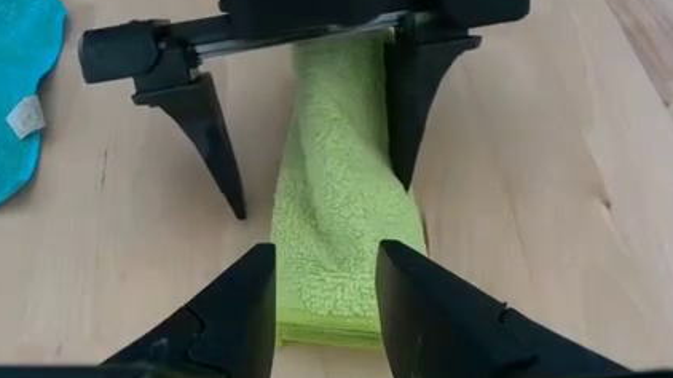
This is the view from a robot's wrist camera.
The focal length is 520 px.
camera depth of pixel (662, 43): 12.5 in
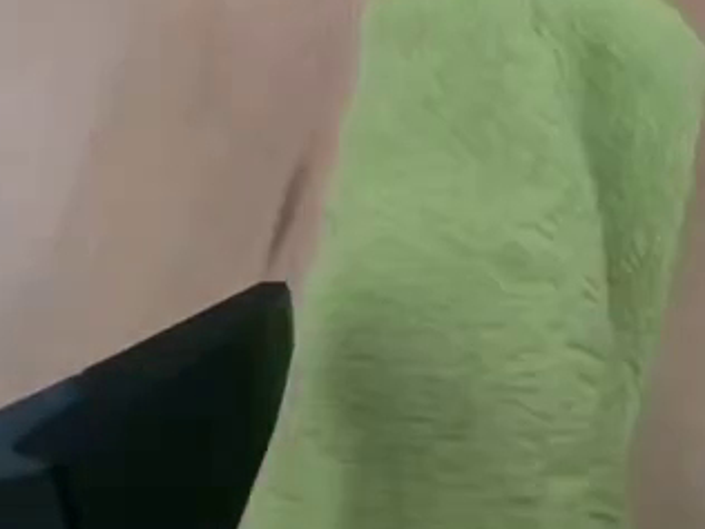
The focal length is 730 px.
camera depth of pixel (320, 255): 5.3 in
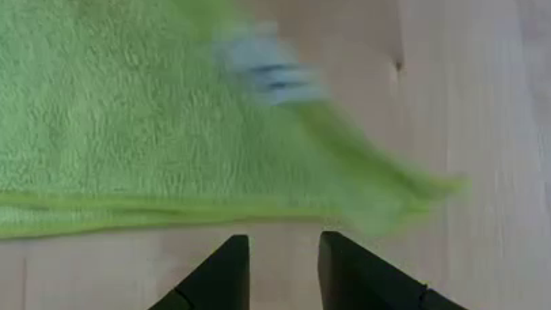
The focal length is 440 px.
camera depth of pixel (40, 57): 6.4 in
